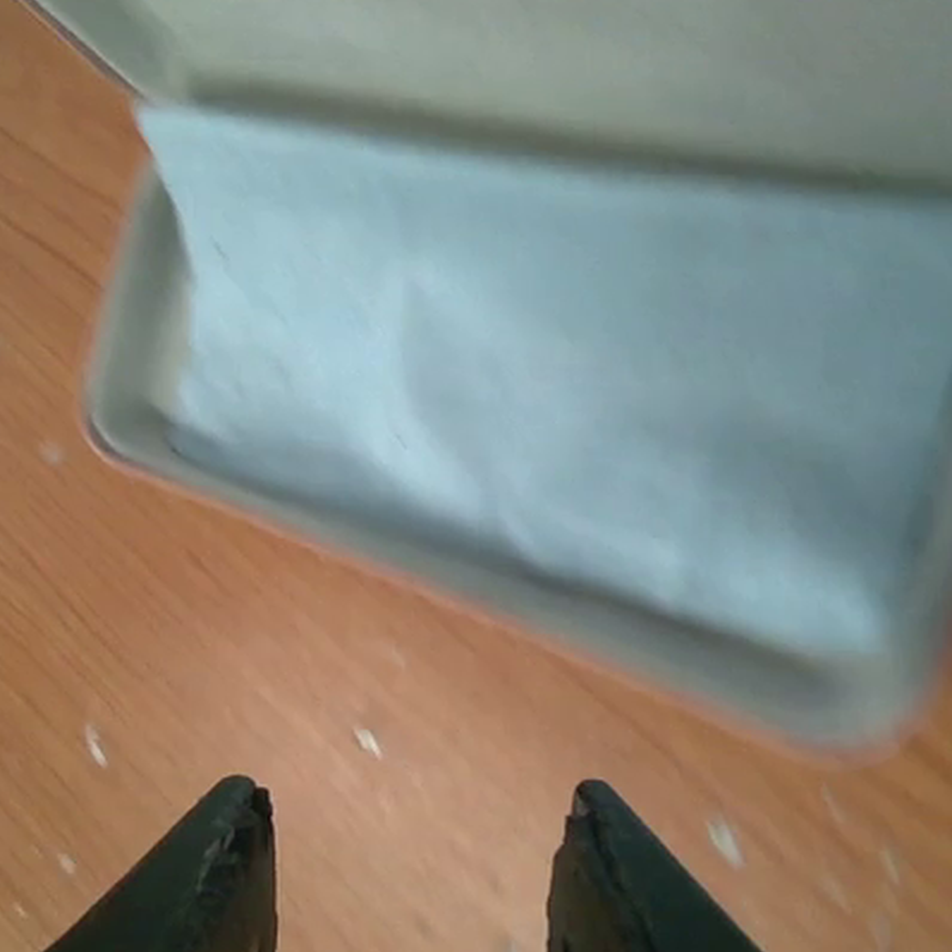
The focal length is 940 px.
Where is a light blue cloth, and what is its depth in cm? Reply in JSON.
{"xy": [670, 393], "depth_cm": 15.0}
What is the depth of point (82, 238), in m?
0.218
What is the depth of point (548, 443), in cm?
16.1
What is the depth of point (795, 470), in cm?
14.7
